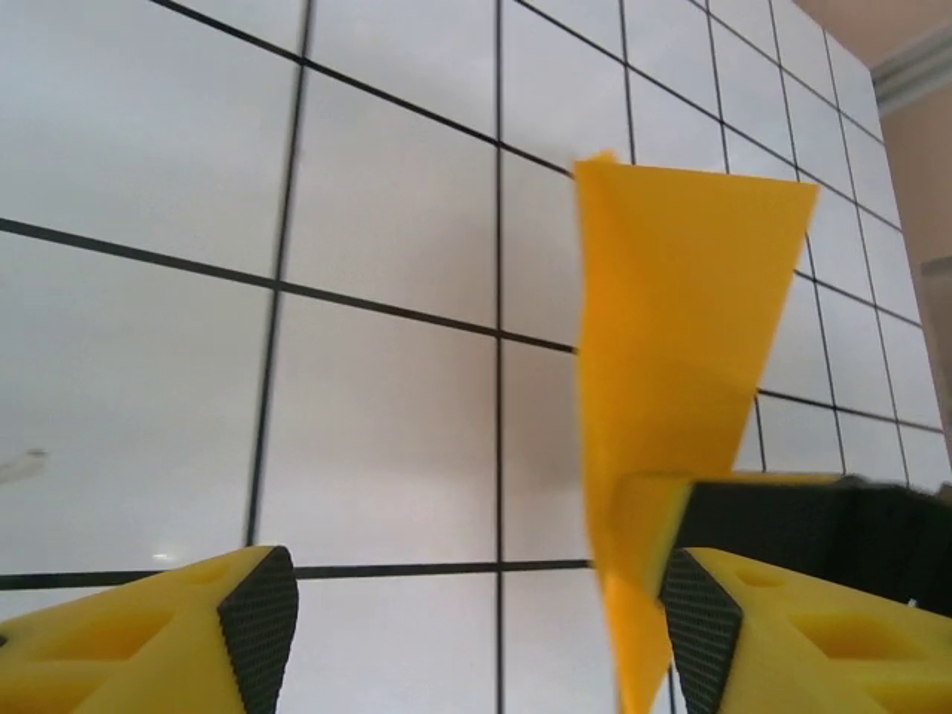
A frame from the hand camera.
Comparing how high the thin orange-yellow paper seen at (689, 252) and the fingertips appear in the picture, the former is higher.
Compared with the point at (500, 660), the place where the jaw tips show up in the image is higher.
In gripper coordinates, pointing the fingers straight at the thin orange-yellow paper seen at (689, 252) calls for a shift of 6.2 cm to the right and 2.4 cm up.
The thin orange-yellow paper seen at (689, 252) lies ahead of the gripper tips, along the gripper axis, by 10.1 cm.
